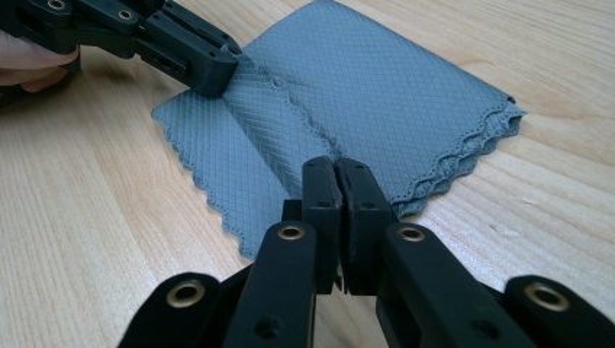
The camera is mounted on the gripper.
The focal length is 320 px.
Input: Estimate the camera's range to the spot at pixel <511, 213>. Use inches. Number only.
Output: 4.4
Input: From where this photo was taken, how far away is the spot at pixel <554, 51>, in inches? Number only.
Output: 5.9
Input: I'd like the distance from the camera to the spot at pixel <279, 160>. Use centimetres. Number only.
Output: 12.1
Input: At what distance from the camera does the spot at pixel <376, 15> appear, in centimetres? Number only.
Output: 18.6
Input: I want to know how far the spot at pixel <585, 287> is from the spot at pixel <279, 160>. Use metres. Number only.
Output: 0.107
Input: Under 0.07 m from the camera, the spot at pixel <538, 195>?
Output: No
